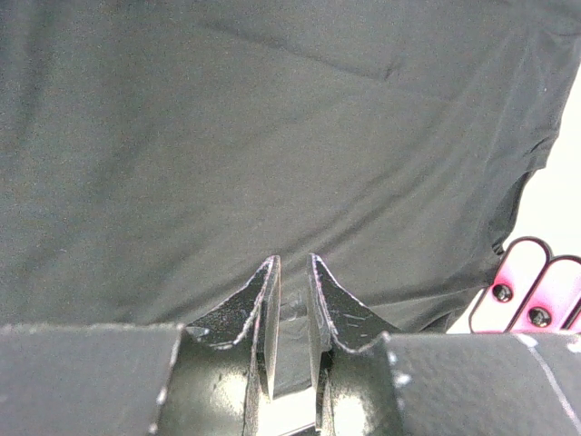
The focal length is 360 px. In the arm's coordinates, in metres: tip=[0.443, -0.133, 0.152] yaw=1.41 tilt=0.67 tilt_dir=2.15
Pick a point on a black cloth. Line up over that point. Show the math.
Black cloth: pixel (186, 141)
Where the gripper would land: (198, 174)
Offset right in the image ~ -0.006 m
Offset up in the image ~ 0.024 m
Image right, in the arm's axes = (cos(yaw), sin(yaw)) = (cos(1.41), sin(1.41)) = (0.160, 0.987)
Image up, in the arm's axes = (-sin(yaw), cos(yaw)) = (-0.987, 0.160)
Move = offset right * image right + offset up * image up = -0.006 * (0.160, 0.987) + 0.024 * (-0.987, 0.160) = (-0.025, -0.002) m
New position = tip + move = (0.443, -0.133) + (-0.025, -0.002) = (0.418, -0.135) m
Distance to move = sqrt((-0.025)**2 + (-0.002)**2) = 0.025 m
Already lined up (within 0.02 m)? 0.025 >= 0.02, so no
